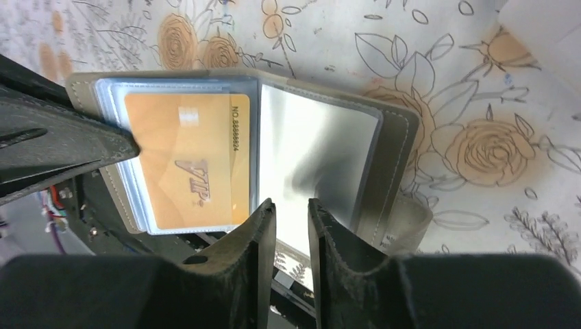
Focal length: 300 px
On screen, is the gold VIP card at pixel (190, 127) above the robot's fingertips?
yes

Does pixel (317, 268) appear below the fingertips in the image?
yes

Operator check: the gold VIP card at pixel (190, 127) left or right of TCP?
left

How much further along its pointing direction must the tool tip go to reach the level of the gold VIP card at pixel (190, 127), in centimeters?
2.1 cm

